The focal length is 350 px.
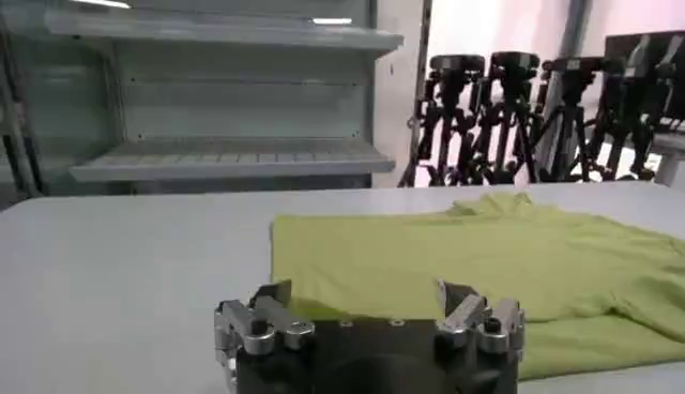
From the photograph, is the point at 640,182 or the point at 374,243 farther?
the point at 640,182

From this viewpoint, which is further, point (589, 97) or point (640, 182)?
point (589, 97)

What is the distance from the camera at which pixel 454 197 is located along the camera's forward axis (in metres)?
0.62

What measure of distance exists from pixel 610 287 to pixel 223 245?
42.1 cm

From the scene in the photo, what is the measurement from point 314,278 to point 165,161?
85.8 cm

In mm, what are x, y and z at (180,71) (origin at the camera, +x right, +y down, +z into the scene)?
(-575, -458, 1238)

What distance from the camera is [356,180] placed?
4.766 ft

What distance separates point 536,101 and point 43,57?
172.8cm

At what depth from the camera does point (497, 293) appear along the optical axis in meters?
0.34

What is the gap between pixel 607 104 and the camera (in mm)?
1260

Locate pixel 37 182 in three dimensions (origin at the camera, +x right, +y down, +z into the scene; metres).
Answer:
(-0.726, -0.045, 0.832)

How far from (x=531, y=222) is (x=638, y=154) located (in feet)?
4.09

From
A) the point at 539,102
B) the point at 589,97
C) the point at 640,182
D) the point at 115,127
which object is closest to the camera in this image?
the point at 640,182

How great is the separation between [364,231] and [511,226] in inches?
8.40

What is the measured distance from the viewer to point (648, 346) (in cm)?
28.0

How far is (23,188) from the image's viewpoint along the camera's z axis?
825 mm

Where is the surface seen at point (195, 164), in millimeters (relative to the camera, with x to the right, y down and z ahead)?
(-430, -107, 1021)

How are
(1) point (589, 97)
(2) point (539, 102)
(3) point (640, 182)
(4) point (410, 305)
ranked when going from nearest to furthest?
(4) point (410, 305) < (3) point (640, 182) < (2) point (539, 102) < (1) point (589, 97)

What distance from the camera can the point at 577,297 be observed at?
340mm

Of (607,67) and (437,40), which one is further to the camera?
(437,40)

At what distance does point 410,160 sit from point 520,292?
0.70 metres

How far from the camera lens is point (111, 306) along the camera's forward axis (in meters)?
0.30

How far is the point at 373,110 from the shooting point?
139.9 cm
